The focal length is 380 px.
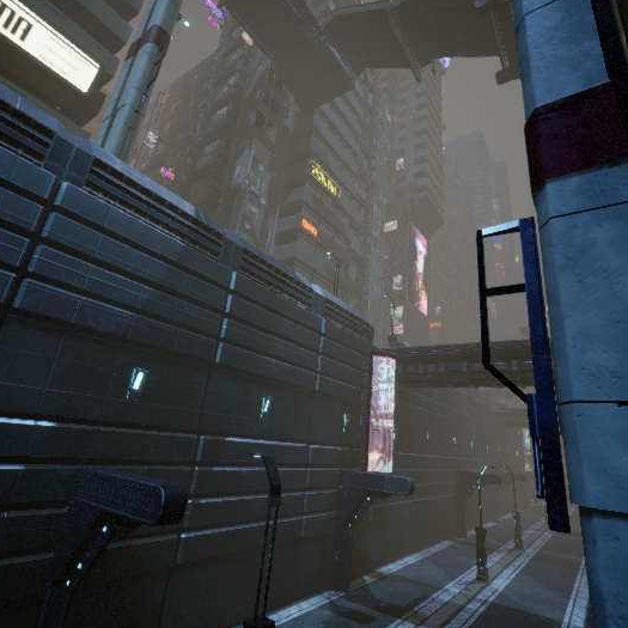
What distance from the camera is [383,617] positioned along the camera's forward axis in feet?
49.3

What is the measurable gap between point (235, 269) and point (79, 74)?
55.4 ft

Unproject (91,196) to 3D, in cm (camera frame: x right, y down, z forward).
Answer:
(-613, -327, 1080)

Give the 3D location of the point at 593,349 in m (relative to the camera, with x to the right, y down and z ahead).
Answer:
(2.68, 0.34, 3.54)

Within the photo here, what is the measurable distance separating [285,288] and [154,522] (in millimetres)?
11438

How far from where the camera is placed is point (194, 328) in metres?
13.1

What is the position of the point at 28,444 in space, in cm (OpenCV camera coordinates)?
(-649, 295, 919)

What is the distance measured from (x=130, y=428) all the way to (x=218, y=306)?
4727 millimetres

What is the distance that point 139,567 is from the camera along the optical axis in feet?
35.8

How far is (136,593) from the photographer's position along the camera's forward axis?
11016mm

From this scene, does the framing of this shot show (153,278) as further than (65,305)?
Yes

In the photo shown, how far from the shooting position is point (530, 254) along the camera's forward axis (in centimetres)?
444

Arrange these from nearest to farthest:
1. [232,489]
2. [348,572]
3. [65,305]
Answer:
[65,305], [232,489], [348,572]

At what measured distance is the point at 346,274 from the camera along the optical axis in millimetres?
41949

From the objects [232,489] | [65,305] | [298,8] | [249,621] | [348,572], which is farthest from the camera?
[298,8]

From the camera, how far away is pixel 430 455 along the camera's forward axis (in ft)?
96.8

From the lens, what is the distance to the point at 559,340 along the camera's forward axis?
3.82 m

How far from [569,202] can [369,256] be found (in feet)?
143

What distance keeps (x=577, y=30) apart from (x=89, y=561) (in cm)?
1300

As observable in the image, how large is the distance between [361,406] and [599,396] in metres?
18.8

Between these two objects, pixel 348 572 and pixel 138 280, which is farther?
pixel 348 572

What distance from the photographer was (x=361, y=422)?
21.5 meters

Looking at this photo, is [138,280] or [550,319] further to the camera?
[138,280]
